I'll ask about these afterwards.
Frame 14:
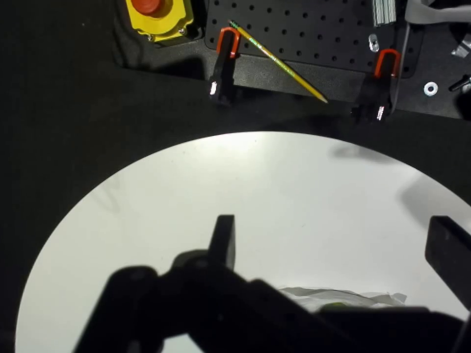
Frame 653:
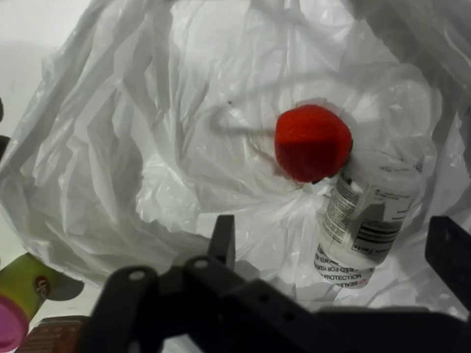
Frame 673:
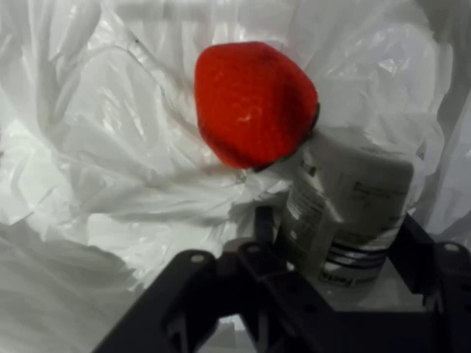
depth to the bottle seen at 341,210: 12.6 centimeters
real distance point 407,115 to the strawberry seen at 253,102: 7.6 centimeters
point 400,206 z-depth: 12.5 centimeters
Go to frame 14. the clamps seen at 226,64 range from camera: 52.6 centimeters
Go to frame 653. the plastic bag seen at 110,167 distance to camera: 22.8 centimeters
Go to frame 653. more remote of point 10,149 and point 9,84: Point 9,84
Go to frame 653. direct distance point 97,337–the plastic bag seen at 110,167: 15.5 centimeters
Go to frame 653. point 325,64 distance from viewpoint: 21.3 centimeters
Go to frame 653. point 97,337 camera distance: 8.6 centimeters
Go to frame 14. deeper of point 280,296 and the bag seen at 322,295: The bag seen at 322,295
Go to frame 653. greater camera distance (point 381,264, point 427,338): Point 381,264
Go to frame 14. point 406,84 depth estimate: 50.4 centimeters
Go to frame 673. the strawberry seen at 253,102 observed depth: 12.0 centimeters
